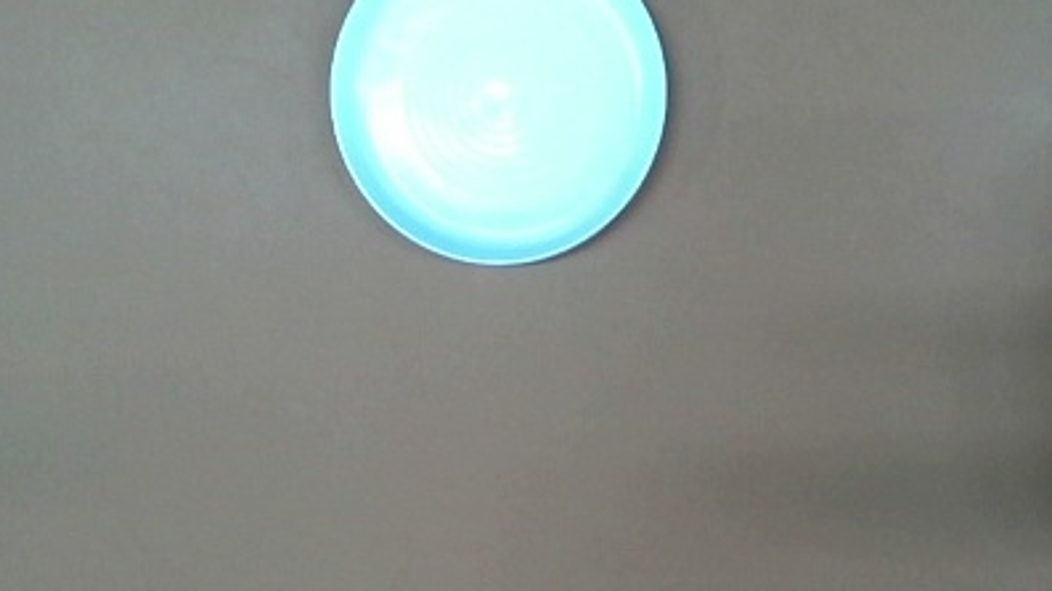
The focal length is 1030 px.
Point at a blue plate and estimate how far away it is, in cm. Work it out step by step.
Pixel: (499, 70)
Endpoints: (332, 92), (666, 92)
Apparent size = 666 - 332 = 334 px
Physical size ≈ 18.5 cm
Distance = focal length * physical size / apparent size = 1030 * 18.5 / 334 = 57.1 cm
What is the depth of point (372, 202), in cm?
57.3
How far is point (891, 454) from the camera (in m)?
0.60
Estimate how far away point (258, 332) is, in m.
0.61
